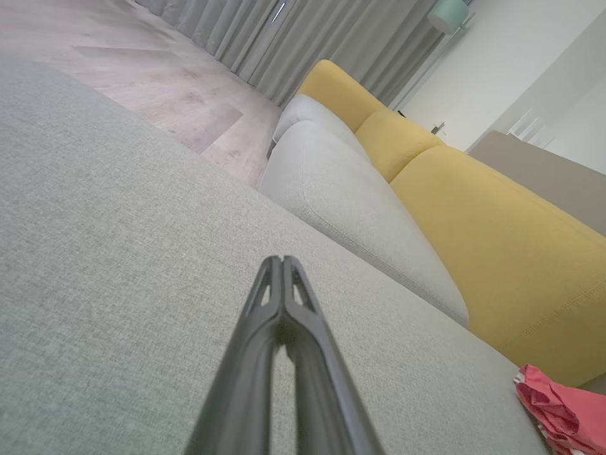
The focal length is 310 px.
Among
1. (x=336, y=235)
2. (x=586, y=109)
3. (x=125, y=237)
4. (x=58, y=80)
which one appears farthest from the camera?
(x=586, y=109)

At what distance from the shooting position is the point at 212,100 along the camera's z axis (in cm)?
199.4

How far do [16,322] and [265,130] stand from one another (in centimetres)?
231.0

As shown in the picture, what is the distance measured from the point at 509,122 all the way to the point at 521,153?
0.388 meters

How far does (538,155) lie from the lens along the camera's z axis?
55.63 inches

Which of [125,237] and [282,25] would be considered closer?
[125,237]

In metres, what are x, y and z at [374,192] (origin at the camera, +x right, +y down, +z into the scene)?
(0.218, -0.107, 0.976)

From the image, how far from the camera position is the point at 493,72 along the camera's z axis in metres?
2.083

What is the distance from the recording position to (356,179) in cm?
93.9

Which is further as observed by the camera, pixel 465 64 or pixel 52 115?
pixel 465 64

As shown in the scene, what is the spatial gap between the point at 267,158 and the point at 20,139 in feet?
5.433

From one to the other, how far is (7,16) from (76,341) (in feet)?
5.493

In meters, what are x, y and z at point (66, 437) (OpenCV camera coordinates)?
(-0.092, 0.082, 0.106)

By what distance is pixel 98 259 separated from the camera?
6.66 inches

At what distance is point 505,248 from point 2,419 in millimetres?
1034

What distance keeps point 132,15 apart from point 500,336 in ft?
10.401

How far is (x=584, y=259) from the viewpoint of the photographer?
2.356 ft

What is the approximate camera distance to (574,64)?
5.398 feet

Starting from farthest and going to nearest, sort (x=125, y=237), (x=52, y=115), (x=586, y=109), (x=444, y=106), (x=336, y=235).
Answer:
(x=444, y=106), (x=586, y=109), (x=336, y=235), (x=52, y=115), (x=125, y=237)

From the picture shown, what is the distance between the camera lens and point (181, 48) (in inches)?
101.90

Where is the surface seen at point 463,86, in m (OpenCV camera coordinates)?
(1.157, -1.025, 2.341)

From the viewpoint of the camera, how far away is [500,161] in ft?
5.196

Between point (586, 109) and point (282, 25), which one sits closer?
point (586, 109)
